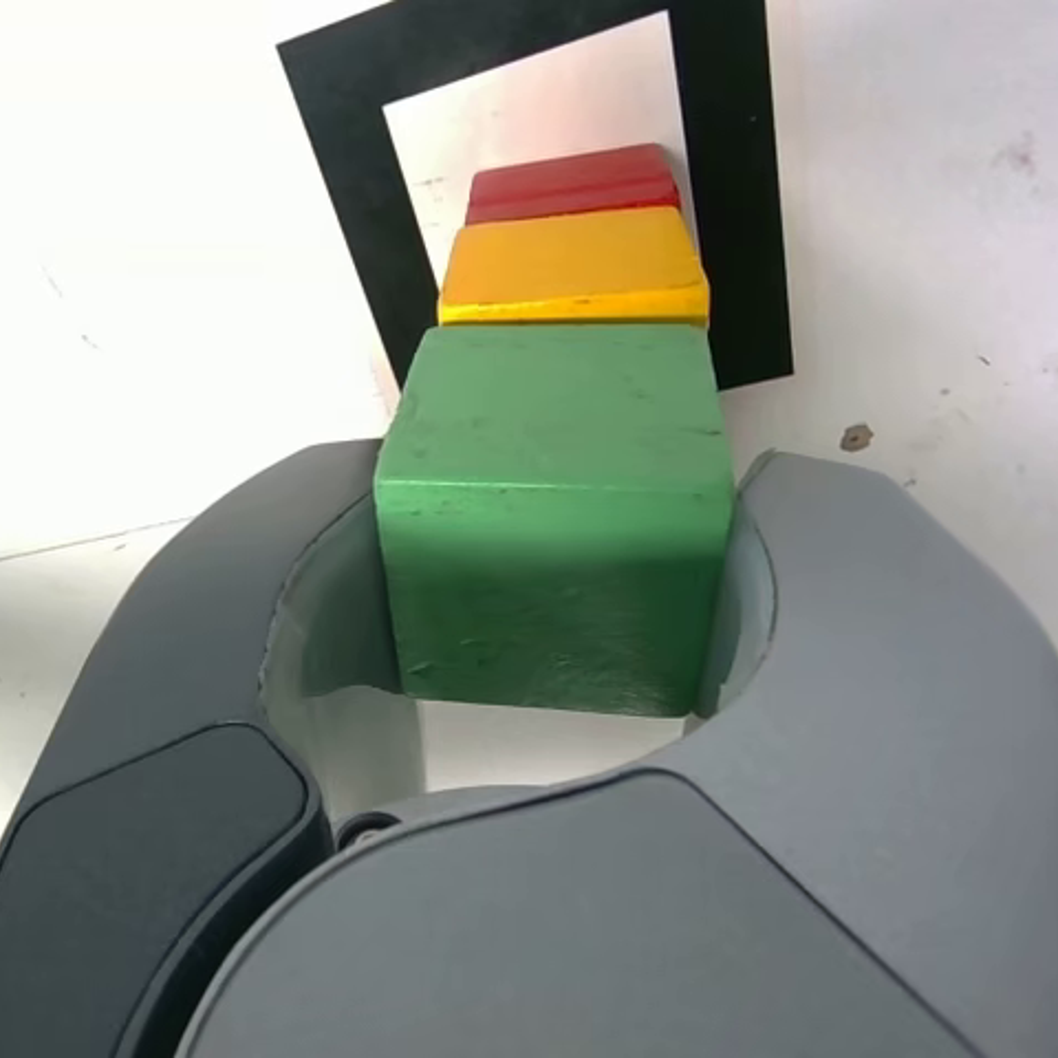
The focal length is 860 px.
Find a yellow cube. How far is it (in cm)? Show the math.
Position in the image: (616, 263)
Edges: (451, 264), (700, 266)
Size in the image = sqrt((700 - 451)^2 + (266 - 264)^2) = 249 px
Physical size: about 3.9 cm
Depth = focal length * physical size / size in the image = 860 * 3.9 / 249 = 13.5 cm
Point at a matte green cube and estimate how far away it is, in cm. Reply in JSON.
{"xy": [552, 483], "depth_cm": 9.5}
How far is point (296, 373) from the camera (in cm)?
22.9
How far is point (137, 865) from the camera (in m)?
0.065
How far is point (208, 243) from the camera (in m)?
0.211
